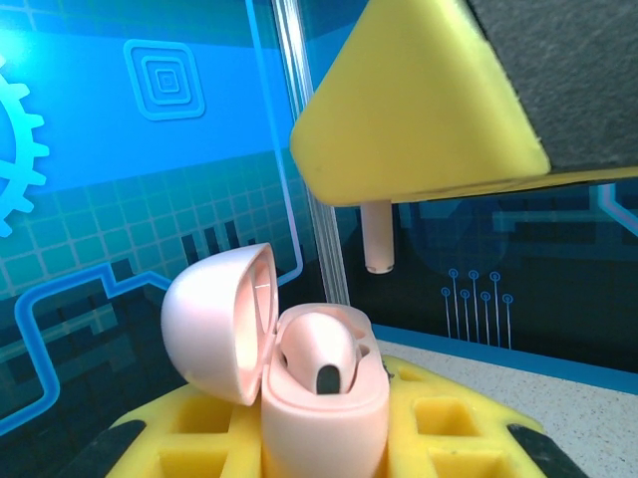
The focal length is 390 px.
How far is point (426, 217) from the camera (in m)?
0.710
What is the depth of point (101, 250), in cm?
52.8
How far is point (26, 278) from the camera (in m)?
0.465
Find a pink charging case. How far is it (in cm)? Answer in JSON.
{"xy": [222, 331], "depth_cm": 5.5}
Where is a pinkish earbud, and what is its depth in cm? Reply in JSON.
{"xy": [317, 346], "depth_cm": 5.8}
